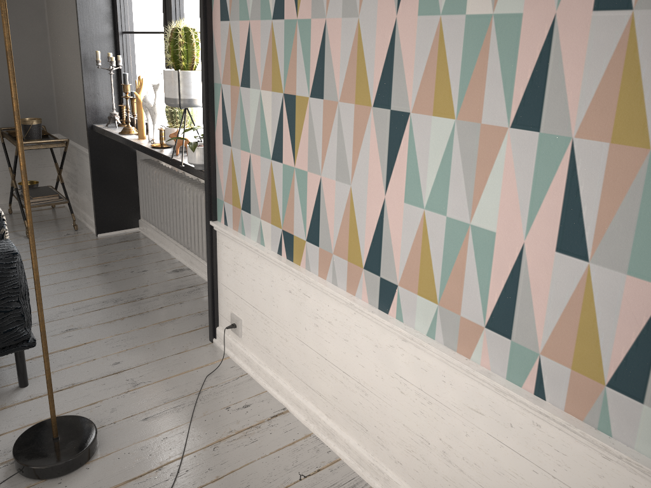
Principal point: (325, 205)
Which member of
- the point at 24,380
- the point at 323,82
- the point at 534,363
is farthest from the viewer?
the point at 24,380

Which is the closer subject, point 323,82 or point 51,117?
point 323,82

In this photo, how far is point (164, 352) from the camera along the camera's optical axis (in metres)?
2.54

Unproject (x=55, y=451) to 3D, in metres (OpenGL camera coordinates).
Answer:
(-0.88, -0.80, -1.83)

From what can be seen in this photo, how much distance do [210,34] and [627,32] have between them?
1.64m

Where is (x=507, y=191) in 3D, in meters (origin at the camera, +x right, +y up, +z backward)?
(0.41, 0.03, -1.28)

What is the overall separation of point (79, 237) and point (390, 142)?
309cm

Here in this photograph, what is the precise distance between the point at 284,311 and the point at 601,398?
47.4 inches

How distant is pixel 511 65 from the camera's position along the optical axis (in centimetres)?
122

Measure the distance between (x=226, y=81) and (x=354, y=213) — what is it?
88 centimetres

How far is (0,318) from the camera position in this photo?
2.08m

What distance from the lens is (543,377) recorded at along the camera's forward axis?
1.27 m

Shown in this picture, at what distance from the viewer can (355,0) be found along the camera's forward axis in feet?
5.18

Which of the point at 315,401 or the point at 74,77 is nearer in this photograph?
the point at 315,401

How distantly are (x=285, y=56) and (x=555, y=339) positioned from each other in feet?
3.97

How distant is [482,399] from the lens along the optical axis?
4.65 feet

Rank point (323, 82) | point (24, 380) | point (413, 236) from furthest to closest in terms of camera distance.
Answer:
1. point (24, 380)
2. point (323, 82)
3. point (413, 236)

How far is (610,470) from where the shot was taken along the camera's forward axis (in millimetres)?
1168

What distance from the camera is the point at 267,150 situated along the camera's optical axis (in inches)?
81.4

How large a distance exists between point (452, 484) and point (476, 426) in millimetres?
226

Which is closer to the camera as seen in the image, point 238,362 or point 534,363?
point 534,363

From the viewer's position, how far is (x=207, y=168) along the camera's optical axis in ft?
7.90

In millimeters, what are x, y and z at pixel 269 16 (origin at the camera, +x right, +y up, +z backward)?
(-191, 647, -1928)
